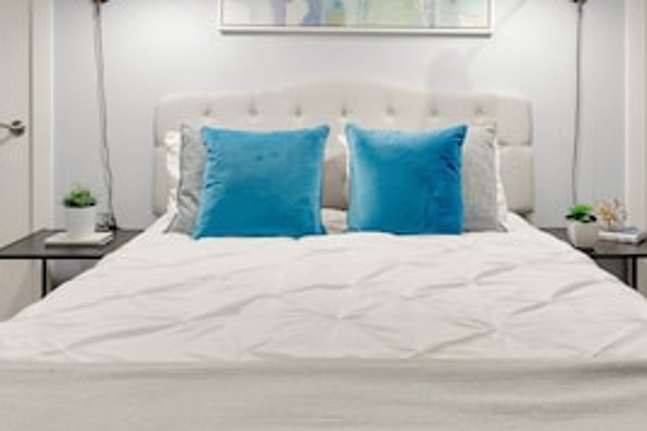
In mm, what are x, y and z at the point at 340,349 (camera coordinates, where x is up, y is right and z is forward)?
(-252, 34, 1575)

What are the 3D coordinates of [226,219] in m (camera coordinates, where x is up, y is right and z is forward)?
(0.00, -0.32, 2.69)

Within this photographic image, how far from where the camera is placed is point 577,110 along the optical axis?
11.1 feet

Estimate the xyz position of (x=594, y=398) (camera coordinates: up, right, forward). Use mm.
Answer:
(-284, 432, 1299)

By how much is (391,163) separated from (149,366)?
1.46 metres

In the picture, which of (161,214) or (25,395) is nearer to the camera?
(25,395)

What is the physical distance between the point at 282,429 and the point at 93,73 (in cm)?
258

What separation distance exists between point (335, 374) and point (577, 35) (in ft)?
8.01

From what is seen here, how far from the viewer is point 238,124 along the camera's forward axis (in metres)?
3.31

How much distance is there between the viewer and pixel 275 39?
3.37m

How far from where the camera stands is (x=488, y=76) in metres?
3.36

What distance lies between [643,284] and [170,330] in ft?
8.14

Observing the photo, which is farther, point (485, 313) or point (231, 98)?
point (231, 98)

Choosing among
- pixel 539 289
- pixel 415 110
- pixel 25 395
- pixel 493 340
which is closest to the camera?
pixel 25 395

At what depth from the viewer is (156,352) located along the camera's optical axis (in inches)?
61.7

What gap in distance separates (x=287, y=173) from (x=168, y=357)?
1.27 meters

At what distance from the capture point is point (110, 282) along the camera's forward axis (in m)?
2.08

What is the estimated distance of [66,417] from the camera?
49.6 inches

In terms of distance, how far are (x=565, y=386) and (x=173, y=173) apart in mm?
2214

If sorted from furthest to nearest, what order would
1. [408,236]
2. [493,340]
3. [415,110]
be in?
[415,110], [408,236], [493,340]

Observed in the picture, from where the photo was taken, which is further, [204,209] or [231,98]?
[231,98]

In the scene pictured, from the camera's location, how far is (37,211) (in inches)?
138

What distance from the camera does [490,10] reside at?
130 inches
